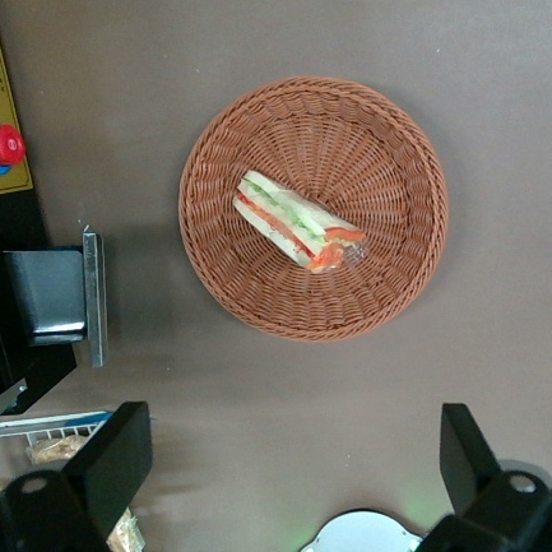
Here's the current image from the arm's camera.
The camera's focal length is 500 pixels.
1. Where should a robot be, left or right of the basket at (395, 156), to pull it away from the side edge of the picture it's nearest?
left
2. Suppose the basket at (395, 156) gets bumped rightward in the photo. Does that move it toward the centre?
no
